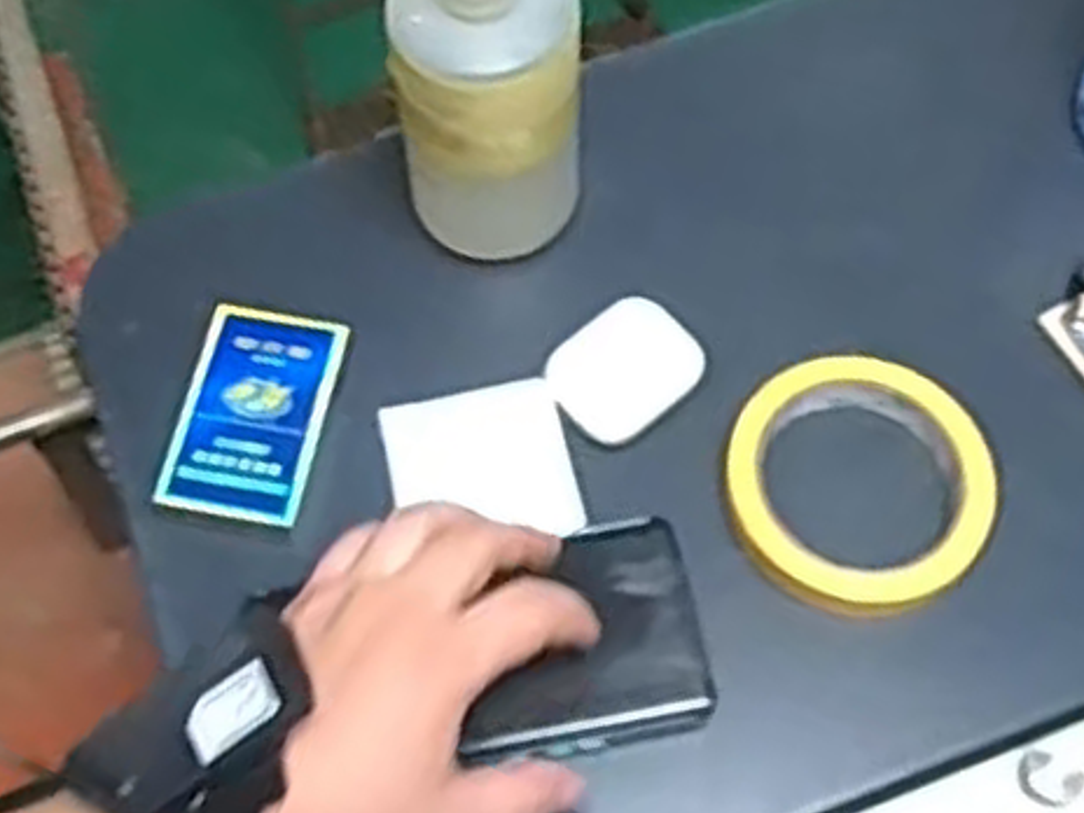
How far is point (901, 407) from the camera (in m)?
0.59
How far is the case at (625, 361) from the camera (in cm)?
63.5
